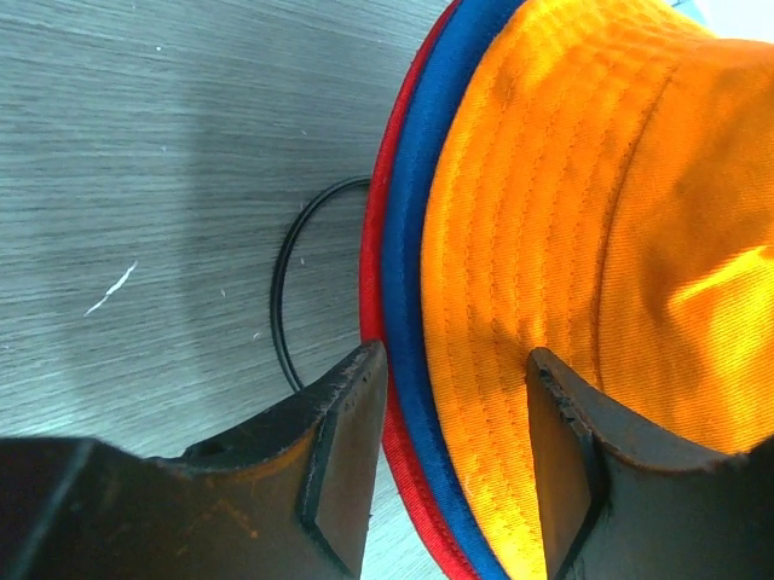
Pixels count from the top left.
How far is the orange hat displaced sideways from the gripper fingers? Round it.
=> 6 cm right
From the tips of the fingers, how far forward along the approach axis is the orange hat? Round it.
=> roughly 1 cm
